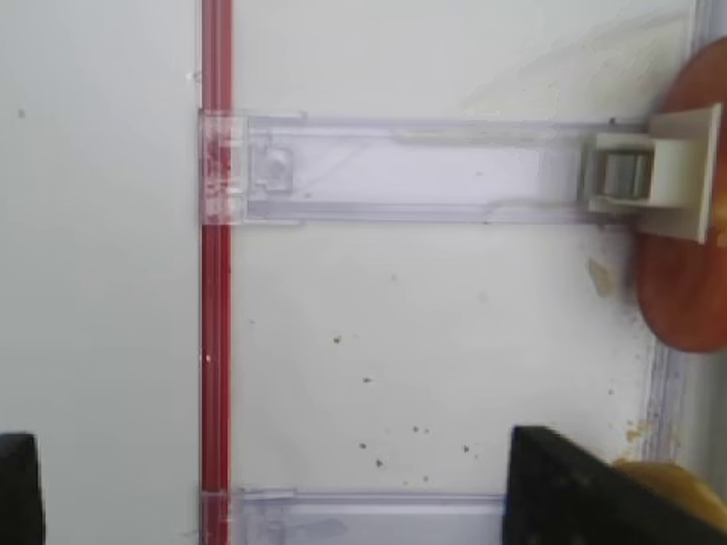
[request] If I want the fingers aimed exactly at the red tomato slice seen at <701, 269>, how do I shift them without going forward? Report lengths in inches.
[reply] 5.0 in to the right and 0.0 in up
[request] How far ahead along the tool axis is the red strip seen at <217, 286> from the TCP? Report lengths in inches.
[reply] About 5.8 in
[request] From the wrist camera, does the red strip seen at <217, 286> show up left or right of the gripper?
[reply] Left
